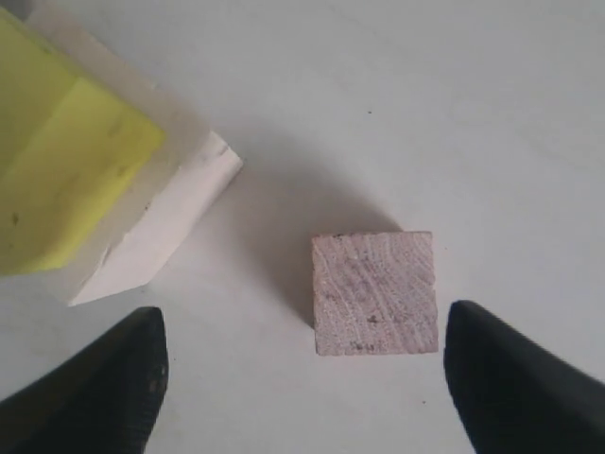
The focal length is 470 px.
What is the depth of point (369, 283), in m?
0.19
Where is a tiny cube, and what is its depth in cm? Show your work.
Position in the image: (374, 305)
Opposite edges: (373, 234), (377, 354)
Apparent span = √((377 − 373)² + (354 − 234)²) = 120 px
Physical span ≈ 4.8 cm
Distance = focal length × physical span / apparent span = 470 × 4.8 / 120 = 18.8 cm
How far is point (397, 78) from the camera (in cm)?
24.7
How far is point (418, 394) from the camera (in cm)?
23.6
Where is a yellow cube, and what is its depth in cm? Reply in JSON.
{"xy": [74, 144], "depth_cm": 12.0}
